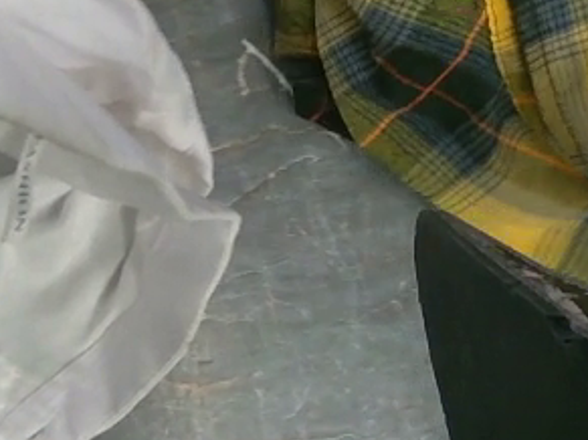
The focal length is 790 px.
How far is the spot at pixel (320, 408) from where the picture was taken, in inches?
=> Approximately 14.4 inches
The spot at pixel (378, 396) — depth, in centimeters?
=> Approximately 37.7 centimeters
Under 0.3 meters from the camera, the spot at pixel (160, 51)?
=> Yep
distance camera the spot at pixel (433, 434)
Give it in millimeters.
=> Approximately 389 millimeters
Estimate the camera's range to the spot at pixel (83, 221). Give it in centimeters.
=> Approximately 32.0 centimeters
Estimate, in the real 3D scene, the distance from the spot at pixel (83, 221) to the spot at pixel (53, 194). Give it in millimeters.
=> Approximately 19 millimeters
